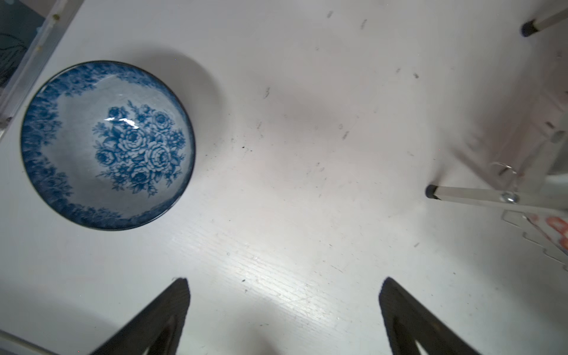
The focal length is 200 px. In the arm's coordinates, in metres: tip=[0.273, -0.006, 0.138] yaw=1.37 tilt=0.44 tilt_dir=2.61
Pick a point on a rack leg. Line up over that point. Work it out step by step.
Rack leg: pixel (431, 191)
Where the gripper would land: (263, 216)
Gap right in the image ≈ 0.203 m
Gap up in the image ≈ 0.021 m
Image right, in the arm's axes = (cos(yaw), sin(yaw)) = (cos(1.37), sin(1.37)) = (0.199, 0.980)
Image up, in the arm's axes = (-sin(yaw), cos(yaw)) = (-0.980, 0.199)
Move = gap right · image right + gap up · image up = 0.203 · (0.199, 0.980) + 0.021 · (-0.980, 0.199) = (0.020, 0.203) m
Target = tip + move = (0.273, -0.006) + (0.020, 0.203) = (0.293, 0.197) m
Length of the move = √(0.020² + 0.203²) = 0.204 m
Lined up before moving (within 0.02 m)? 0.204 ≥ 0.02, so no
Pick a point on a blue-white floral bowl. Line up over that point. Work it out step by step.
Blue-white floral bowl: pixel (107, 144)
Where the gripper would land: (263, 216)
Gap right in the image ≈ -0.141 m
Gap up in the image ≈ 0.072 m
Image right, in the arm's axes = (cos(yaw), sin(yaw)) = (cos(1.37), sin(1.37)) = (0.199, 0.980)
Image up, in the arm's axes = (-sin(yaw), cos(yaw)) = (-0.980, 0.199)
Move = gap right · image right + gap up · image up = -0.141 · (0.199, 0.980) + 0.072 · (-0.980, 0.199) = (-0.099, -0.124) m
Target = tip + move = (0.273, -0.006) + (-0.099, -0.124) = (0.174, -0.130) m
Length of the move = √((-0.099)² + (-0.124)²) = 0.159 m
Lined up before moving (within 0.02 m)? 0.159 ≥ 0.02, so no
